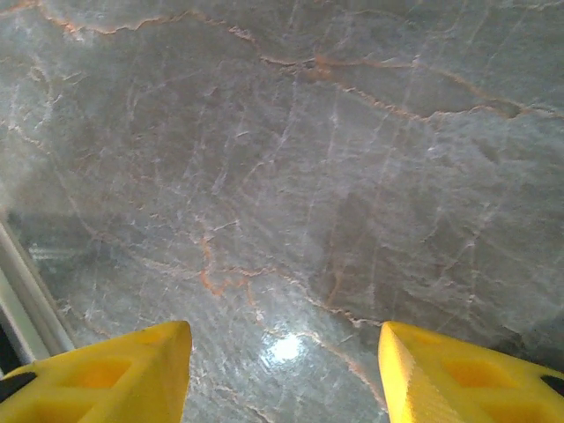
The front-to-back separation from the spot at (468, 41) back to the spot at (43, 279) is 87 millimetres.
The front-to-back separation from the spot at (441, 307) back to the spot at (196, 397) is 38 millimetres.
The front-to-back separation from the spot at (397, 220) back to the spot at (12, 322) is 66 millimetres.
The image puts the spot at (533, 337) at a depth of 103 millimetres.
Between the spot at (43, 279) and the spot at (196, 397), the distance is 120 millimetres.
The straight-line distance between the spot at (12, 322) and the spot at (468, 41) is 251 millimetres.
